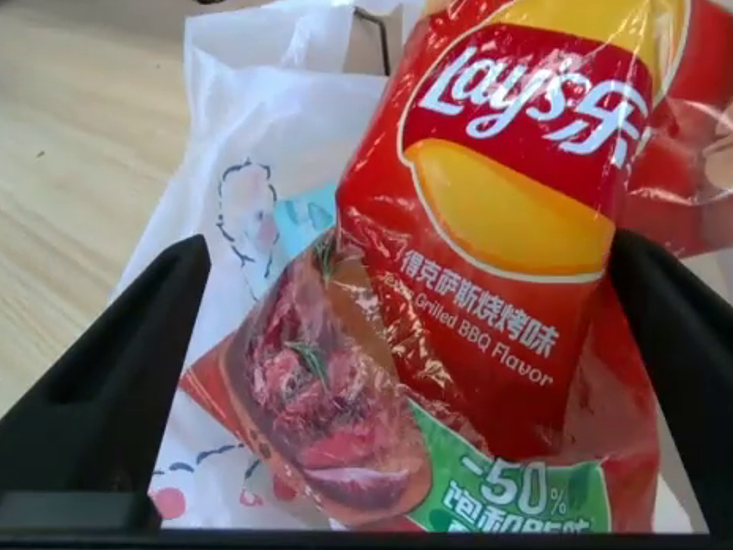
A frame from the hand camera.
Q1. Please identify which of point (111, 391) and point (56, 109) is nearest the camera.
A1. point (111, 391)

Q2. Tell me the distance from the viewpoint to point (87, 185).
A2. 42.6 cm

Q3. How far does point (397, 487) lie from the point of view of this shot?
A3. 11.7 cm

